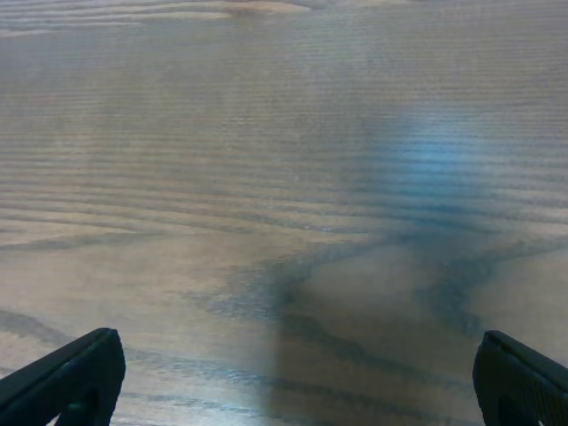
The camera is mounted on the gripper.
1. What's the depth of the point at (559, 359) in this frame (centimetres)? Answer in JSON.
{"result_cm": 17}
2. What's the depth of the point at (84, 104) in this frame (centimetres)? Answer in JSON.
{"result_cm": 28}
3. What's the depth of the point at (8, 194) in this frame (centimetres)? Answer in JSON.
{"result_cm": 26}
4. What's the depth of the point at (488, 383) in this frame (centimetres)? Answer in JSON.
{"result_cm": 9}
